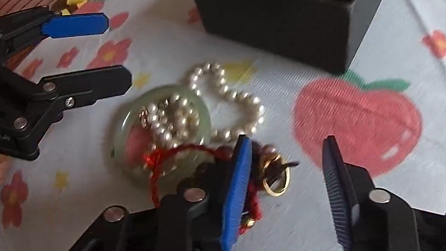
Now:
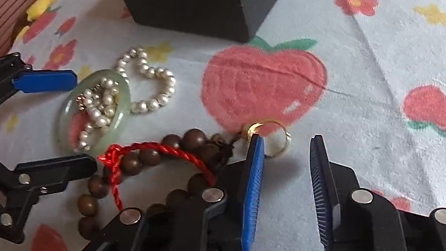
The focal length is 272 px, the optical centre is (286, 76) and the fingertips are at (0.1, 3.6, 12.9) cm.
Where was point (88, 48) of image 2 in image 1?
[148, 52]
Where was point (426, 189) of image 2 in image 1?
out of view
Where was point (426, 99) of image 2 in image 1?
out of view
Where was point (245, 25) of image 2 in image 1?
[345, 59]
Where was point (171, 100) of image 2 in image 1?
[259, 132]
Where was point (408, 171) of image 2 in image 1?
out of view
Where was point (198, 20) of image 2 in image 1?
[291, 43]
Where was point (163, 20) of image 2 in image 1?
[245, 35]
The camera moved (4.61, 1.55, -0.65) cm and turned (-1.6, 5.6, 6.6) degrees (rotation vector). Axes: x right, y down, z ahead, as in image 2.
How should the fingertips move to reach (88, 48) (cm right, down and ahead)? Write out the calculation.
In image 1: (148, 52)
Lens distortion: too large to triangulate
Estimated depth ~ 21.4 cm
Right of the camera ~ -19.4 cm
Down from the camera ~ -2.8 cm
From the fingertips = (right, down, depth) - fingertips = (-19.4, -2.8, 21.4) - (0.1, 3.6, 12.9) = (-19.5, -6.4, 8.5) cm
Between the fingers? no
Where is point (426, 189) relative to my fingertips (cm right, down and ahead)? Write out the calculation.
In image 1: out of view, so can't triangulate
Estimated depth ~ 11.5 cm
Right of the camera ~ 7.0 cm
Down from the camera ~ 5.6 cm
From the fingertips = (right, down, depth) - fingertips = (7.0, 5.6, 11.5) - (0.1, 3.6, 12.9) = (6.9, 2.0, -1.4) cm
Between the fingers? no
